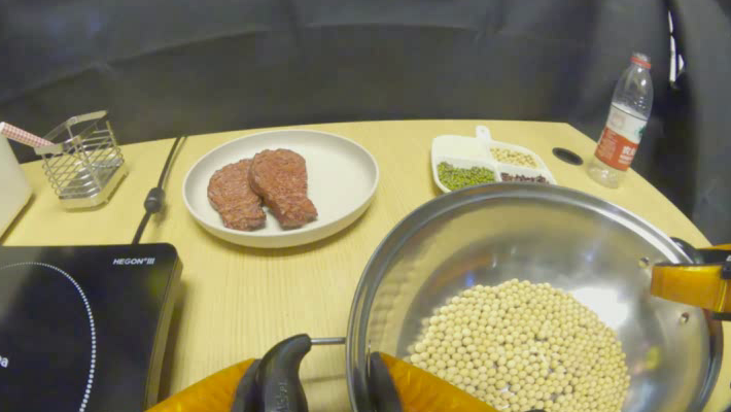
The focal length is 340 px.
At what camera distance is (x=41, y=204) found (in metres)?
0.32

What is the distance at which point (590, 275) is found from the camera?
241mm

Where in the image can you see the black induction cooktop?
(43, 340)

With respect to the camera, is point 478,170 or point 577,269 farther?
point 478,170

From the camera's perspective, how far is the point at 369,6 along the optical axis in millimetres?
458

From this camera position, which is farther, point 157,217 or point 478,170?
point 478,170

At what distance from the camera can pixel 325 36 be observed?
1.566 feet

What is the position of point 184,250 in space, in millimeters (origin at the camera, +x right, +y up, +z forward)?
(-180, -52, 291)

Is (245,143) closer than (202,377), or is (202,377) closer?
(202,377)

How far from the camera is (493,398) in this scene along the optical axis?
0.556 feet

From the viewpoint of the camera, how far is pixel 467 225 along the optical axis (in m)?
0.24

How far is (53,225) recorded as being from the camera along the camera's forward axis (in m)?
0.29

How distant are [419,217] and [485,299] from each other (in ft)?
0.33

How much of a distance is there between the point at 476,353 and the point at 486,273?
77 millimetres

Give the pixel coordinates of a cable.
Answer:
(157, 196)

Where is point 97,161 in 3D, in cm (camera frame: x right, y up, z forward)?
(-35.7, 6.9, 33.0)

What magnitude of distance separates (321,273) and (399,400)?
19.3 cm

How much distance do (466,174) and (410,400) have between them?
1.091 ft

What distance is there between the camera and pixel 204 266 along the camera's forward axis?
0.28 meters

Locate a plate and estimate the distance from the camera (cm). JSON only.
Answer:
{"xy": [342, 180], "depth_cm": 39.4}

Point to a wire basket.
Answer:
[79, 160]
